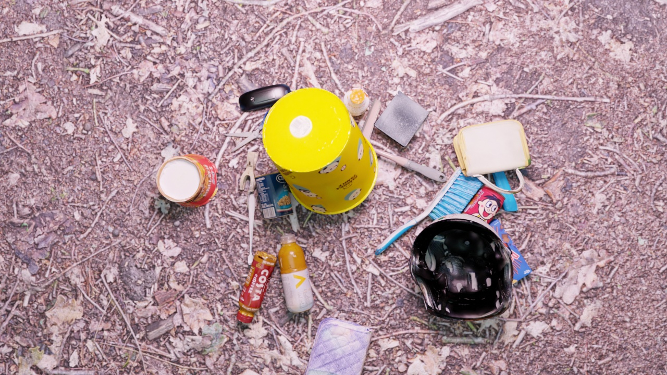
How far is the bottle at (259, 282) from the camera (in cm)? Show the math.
Edges: (267, 252), (242, 322)
Actual span across the line of sight ≈ 18.4 cm
Span in pixels = √((267 − 242)² + (322 − 252)²) = 74 px
Focal length ≈ 480 px
Depth = focal length × actual span / span in pixels = 480 × 18.4 / 74 = 119.4 cm
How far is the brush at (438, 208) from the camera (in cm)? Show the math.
Edges: (376, 254), (461, 171)
Actual span across the line of sight ≈ 29.5 cm
Span in pixels = √((461 − 376)² + (254 − 171)²) = 119 px
Depth = focal length × actual span / span in pixels = 480 × 29.5 / 119 = 119.0 cm
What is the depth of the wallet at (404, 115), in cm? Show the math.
Edges: (414, 101), (388, 136)
Actual span across the line of sight ≈ 10.9 cm
Span in pixels = √((414 − 388)² + (136 − 101)²) = 44 px
Depth = focal length × actual span / span in pixels = 480 × 10.9 / 44 = 118.9 cm
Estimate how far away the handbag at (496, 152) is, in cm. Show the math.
Edges: (456, 155), (529, 155)
Actual span across the line of sight ≈ 17.7 cm
Span in pixels = 529 − 456 = 73 px
Depth = focal length × actual span / span in pixels = 480 × 17.7 / 73 = 116.4 cm
